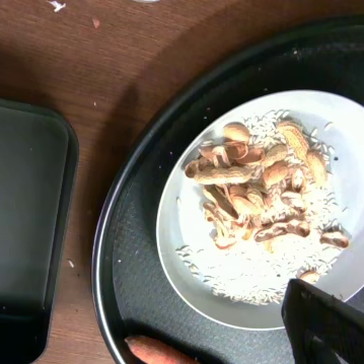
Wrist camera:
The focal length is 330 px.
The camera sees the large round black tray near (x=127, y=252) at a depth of 25 cm.
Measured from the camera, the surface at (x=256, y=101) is 23 cm away.
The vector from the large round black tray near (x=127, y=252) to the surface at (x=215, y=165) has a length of 9 cm.
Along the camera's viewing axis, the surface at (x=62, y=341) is 26 cm out.
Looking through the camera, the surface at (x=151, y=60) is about 22 cm away.
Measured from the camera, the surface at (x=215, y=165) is 24 cm away.
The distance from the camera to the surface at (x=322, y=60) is 25 cm.
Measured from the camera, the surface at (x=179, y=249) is 26 cm away.
